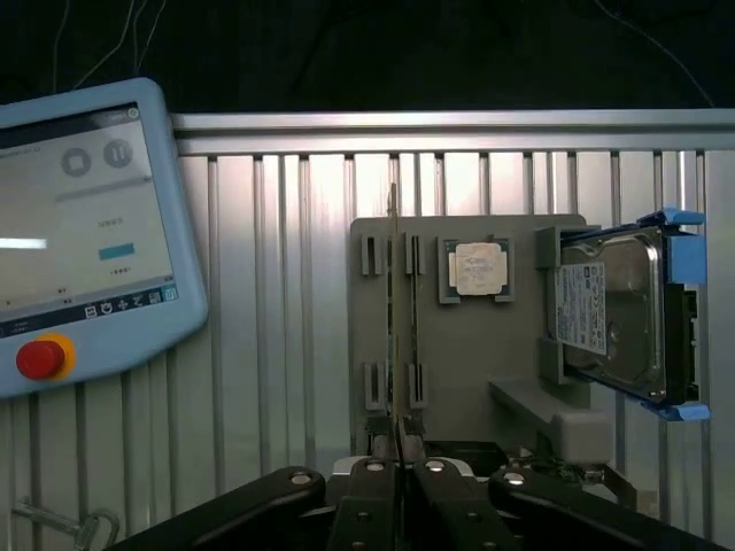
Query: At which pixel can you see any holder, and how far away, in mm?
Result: (x=461, y=369), 390 mm
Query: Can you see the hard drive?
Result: yes
